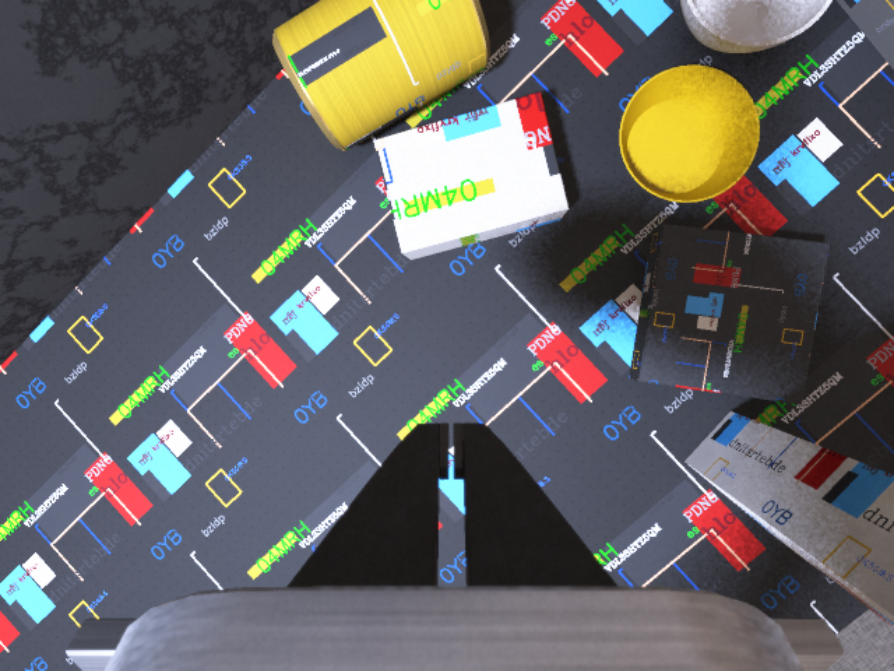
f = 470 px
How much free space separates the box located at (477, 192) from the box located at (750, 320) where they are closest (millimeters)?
61

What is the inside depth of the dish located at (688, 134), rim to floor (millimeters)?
21

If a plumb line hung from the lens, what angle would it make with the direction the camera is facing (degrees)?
5

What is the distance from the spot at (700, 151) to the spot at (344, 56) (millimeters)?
228

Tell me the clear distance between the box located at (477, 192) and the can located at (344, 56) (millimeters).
6

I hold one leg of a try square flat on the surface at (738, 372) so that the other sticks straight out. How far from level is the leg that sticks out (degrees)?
90

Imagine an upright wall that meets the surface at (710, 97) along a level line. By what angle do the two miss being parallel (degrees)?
24

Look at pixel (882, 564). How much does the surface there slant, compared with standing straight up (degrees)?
0

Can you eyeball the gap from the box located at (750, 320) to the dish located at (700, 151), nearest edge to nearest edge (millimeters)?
14

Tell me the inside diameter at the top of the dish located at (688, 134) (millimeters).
79

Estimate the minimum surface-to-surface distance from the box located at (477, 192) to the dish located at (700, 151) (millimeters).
41

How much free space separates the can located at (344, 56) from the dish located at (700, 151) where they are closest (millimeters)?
88

